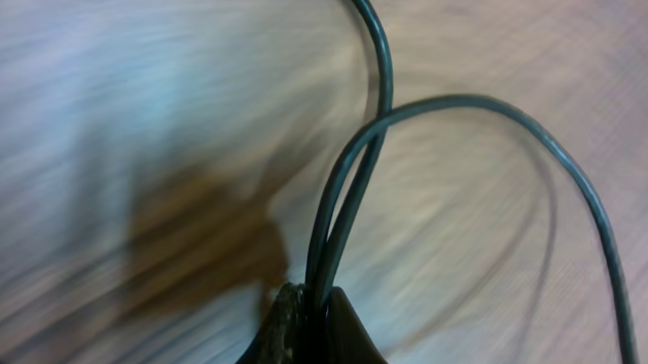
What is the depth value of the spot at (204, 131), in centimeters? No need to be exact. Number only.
10
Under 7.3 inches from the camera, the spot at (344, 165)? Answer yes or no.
yes
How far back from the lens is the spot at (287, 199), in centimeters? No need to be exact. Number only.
11
